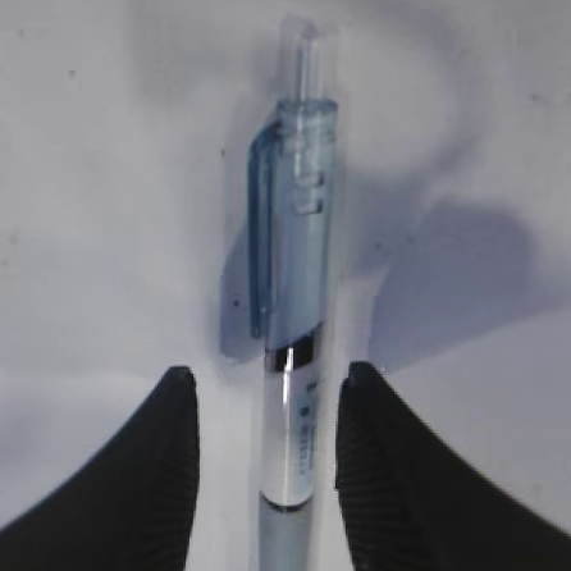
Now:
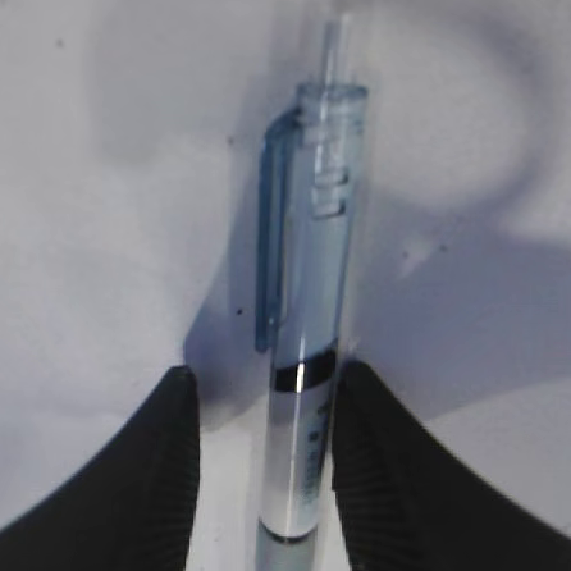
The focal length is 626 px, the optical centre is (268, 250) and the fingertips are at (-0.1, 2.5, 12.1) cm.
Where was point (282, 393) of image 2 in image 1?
[275, 373]
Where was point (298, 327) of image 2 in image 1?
[287, 311]
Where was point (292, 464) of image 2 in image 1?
[287, 437]
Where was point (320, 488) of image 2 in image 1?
[315, 463]
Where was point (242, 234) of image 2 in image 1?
[235, 231]
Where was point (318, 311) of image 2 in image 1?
[303, 295]
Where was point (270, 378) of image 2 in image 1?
[264, 360]
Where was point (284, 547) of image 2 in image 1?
[283, 515]
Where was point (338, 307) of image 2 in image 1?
[322, 294]
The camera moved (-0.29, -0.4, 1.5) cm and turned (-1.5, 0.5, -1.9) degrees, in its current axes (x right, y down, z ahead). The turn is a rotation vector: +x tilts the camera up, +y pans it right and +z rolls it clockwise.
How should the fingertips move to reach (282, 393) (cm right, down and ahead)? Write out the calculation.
In image 1: (275, 373)
Lens distortion: small
Without the rotation = (275, 373) rotated by (1.5, -0.5, 1.9) degrees = (266, 356)
Disparity in y = 356 - 393 = -37 px
Pixels from centre = 356 - 250 = 106 px
Depth = (focal length · move down - pixels from centre · move ahead) / disparity = (626 · (-0.4) - 106 · 1.5) / (-37) = (-250.4 - 159) / (-37) = -409.4 / (-37) = 11.1 cm
Right of the camera = (x - centre x) · depth / focal length = (282 - 268) · 11.1 / 626 = 0.2 cm
Down from the camera = (y - centre y) · depth / focal length = (393 - 250) · 11.1 / 626 = 2.5 cm
From the fingertips = (right, down, depth) - fingertips = (0.2, 2.5, 11.1) - (-0.1, 2.5, 12.1) = (0.3, 0.0, -1.0) cm
Would closing now pinch that exact spot? yes
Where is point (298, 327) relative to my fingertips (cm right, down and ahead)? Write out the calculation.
In image 1: (287, 311)
Lens distortion: small
Without the rotation = (287, 311) rotated by (1.5, -0.5, 1.9) degrees = (280, 295)
Disparity in y = 295 - 327 = -32 px
Pixels from centre = 295 - 250 = 45 px
Depth = (focal length · move down - pixels from centre · move ahead) / disparity = (626 · (-0.4) - 45 · 1.5) / (-32) = (-250.4 - 67.5) / (-32) = -317.9 / (-32) = 9.9 cm
Right of the camera = (x - centre x) · depth / focal length = (298 - 268) · 9.9 / 626 = 0.5 cm
Down from the camera = (y - centre y) · depth / focal length = (327 - 250) · 9.9 / 626 = 1.2 cm
From the fingertips = (right, down, depth) - fingertips = (0.5, 1.2, 9.9) - (-0.1, 2.5, 12.1) = (0.6, -1.3, -2.2) cm
Would closing now pinch that exact spot? no
